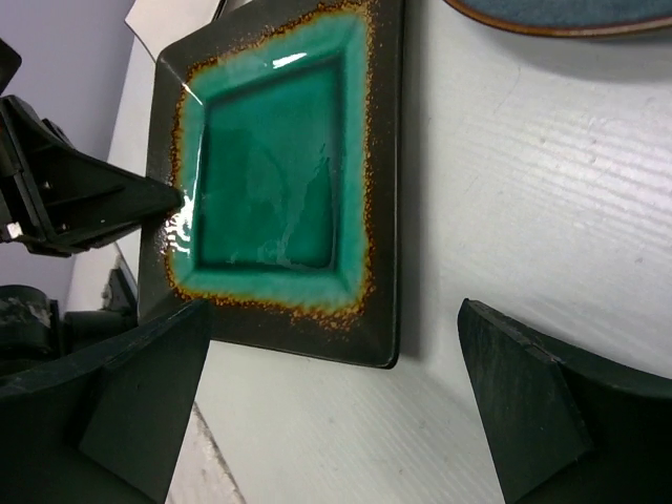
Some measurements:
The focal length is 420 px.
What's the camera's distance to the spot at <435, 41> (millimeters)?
around 193 mm
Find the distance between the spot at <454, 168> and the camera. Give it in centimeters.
around 18.1 cm
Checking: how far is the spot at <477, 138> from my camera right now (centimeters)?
around 17.4 cm
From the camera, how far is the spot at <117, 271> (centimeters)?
around 50.5 cm
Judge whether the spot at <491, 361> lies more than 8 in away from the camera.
no
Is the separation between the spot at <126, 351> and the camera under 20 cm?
yes
